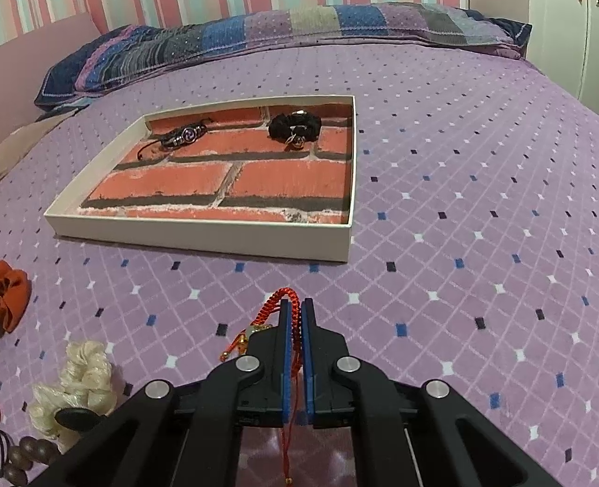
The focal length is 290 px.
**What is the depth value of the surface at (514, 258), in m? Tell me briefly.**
Along the camera's viewing axis, the surface at (514, 258) is 0.177 m out.

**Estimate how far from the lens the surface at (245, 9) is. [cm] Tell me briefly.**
The estimated depth of the surface at (245, 9) from the camera is 117.8 cm.

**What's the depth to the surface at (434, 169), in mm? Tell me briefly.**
In this image, the depth of the surface at (434, 169) is roughly 262 mm.

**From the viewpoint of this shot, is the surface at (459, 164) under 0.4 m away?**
yes

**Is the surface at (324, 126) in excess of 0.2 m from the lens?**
yes

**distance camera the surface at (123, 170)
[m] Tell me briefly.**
The surface at (123, 170) has a depth from the camera of 0.332 m.

